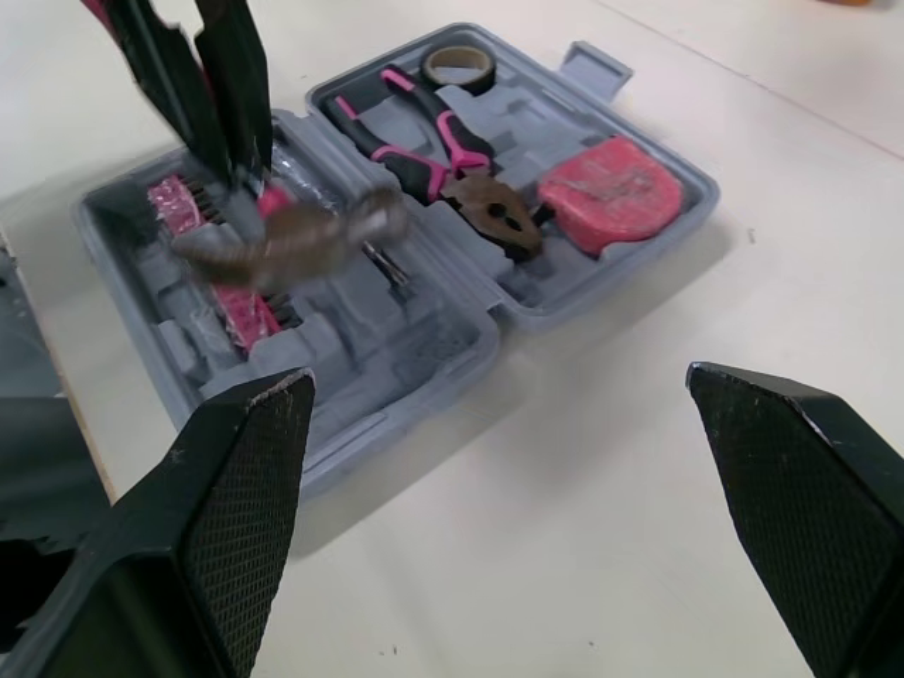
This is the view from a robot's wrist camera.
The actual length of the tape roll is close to 1.7 inches.
